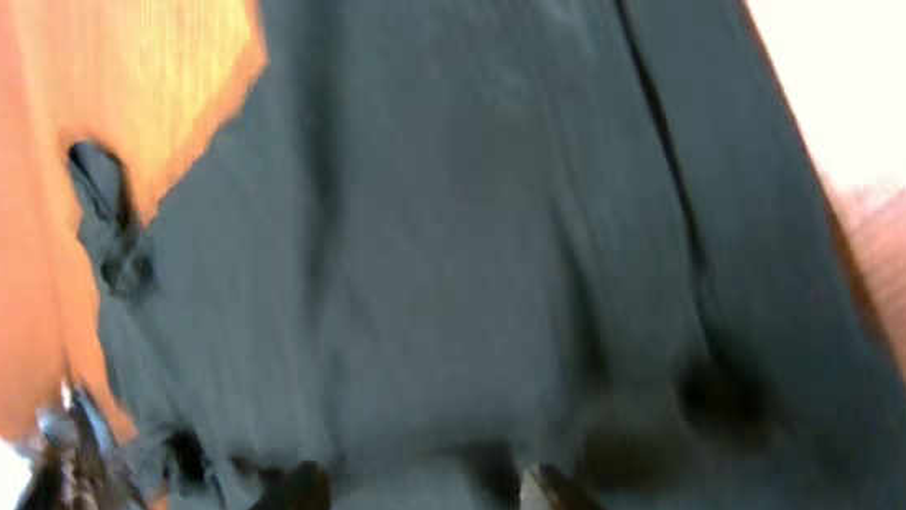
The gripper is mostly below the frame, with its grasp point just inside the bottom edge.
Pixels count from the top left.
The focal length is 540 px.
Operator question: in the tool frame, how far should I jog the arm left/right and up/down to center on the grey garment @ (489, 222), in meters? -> right by 0.017, up by 0.030
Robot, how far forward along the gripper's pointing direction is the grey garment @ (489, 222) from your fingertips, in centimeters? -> 6.4
